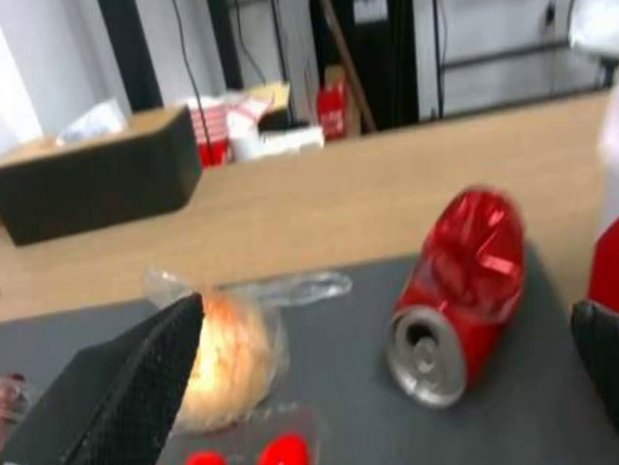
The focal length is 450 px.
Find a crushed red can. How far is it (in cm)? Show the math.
Pixel: (461, 294)
Opposite edges: (411, 275), (509, 319)
Span in pixels = sqrt((509 - 411)**2 + (319 - 275)**2) = 107 px
Actual span ~ 6.5 cm
Distance = focal length * actual span / span in pixels = 450 * 6.5 / 107 = 27.3 cm
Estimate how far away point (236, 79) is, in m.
1.227
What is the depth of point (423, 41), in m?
2.536
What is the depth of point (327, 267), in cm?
41.2
